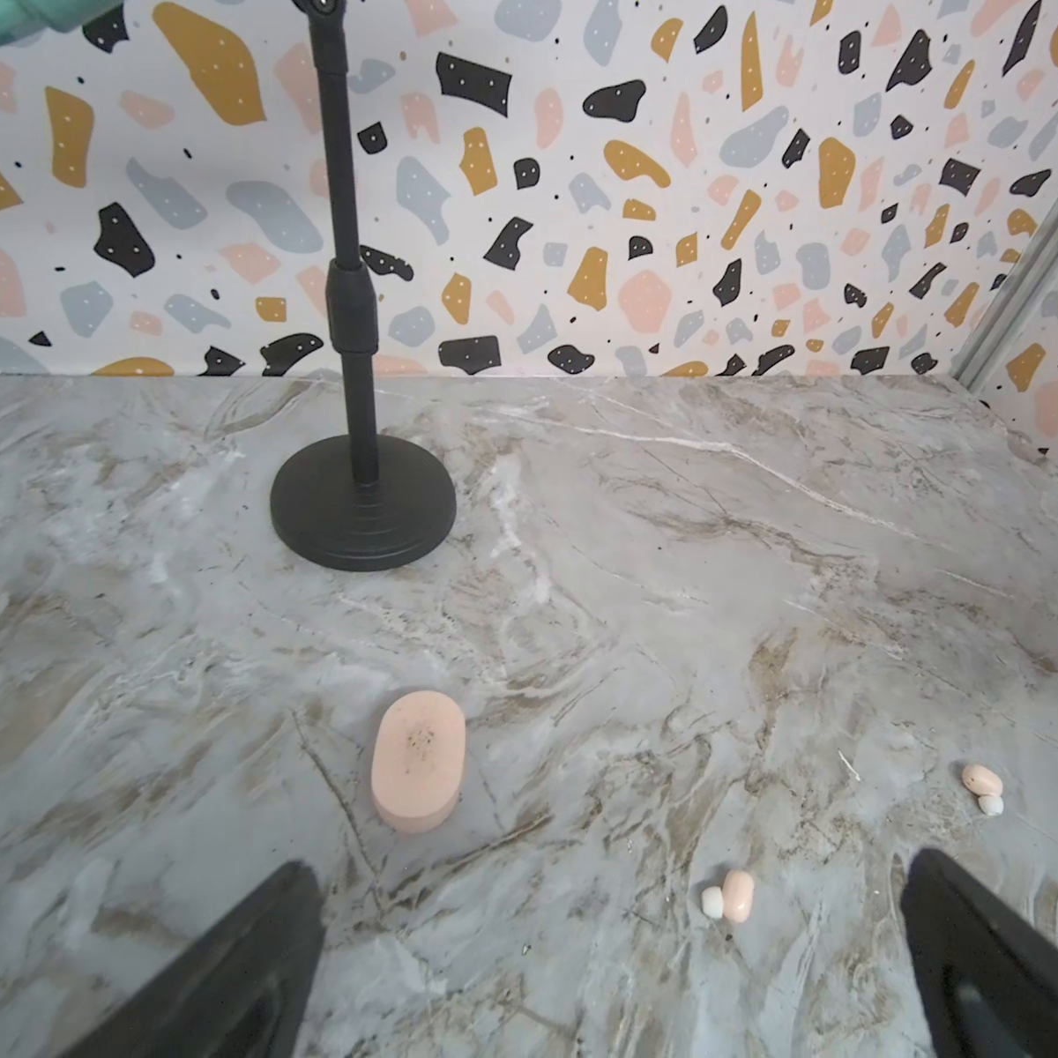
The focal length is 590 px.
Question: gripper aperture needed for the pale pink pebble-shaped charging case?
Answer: 4.1 cm.

